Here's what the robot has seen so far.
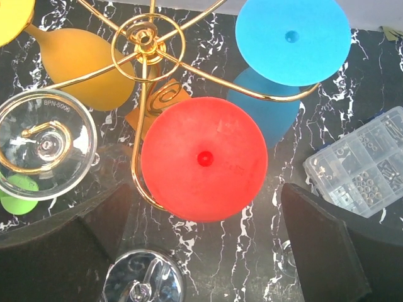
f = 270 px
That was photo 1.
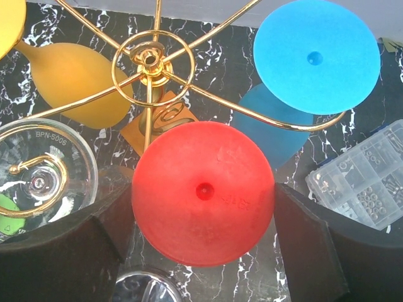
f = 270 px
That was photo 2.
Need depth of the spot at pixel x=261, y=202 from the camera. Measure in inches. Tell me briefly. Around 5.3 inches.
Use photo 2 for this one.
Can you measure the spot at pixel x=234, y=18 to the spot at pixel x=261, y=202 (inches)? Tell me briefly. Roughly 5.2 inches.
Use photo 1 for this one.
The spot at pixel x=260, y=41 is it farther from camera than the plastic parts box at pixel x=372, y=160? Nope
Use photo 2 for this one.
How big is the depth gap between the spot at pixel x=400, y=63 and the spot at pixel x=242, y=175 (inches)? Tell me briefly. Something like 15.5 inches.
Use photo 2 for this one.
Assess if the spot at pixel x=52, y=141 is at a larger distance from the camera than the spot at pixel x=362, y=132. Nope
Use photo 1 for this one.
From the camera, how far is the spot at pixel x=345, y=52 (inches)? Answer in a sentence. I'd say 6.8 inches.
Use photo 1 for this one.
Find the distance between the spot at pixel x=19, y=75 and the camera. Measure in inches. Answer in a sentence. The spot at pixel x=19, y=75 sits about 22.0 inches away.
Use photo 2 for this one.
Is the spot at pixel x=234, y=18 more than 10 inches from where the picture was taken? Nope
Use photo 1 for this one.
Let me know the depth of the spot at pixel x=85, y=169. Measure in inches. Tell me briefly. Roughly 6.5 inches from the viewpoint.
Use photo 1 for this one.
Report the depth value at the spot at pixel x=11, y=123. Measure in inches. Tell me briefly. Somewhere near 6.8 inches.
